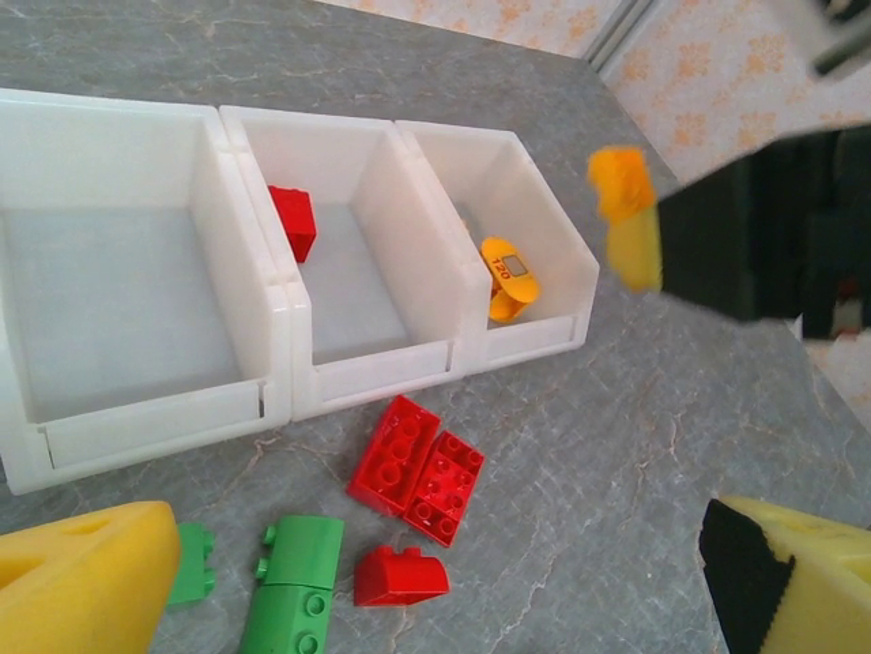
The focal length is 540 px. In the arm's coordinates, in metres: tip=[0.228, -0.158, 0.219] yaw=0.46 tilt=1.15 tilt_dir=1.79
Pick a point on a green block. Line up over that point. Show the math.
Green block: pixel (195, 579)
Spot straight below the gripper: (227, 644)
Offset right in the image ~ -0.023 m
Offset up in the image ~ 0.020 m
Image right, in the arm's axes = (cos(yaw), sin(yaw)) = (cos(0.46), sin(0.46)) = (0.896, 0.444)
Image up, in the arm's axes = (-sin(yaw), cos(yaw)) = (-0.444, 0.896)
Move = offset right * image right + offset up * image up = -0.023 * (0.896, 0.444) + 0.020 * (-0.444, 0.896) = (-0.029, 0.008) m
Target = tip + move = (0.228, -0.158) + (-0.029, 0.008) = (0.199, -0.150) m
Length of the move = sqrt((-0.029)**2 + 0.008**2) = 0.030 m
Already lined up (within 0.02 m)? 0.030 >= 0.02, so no
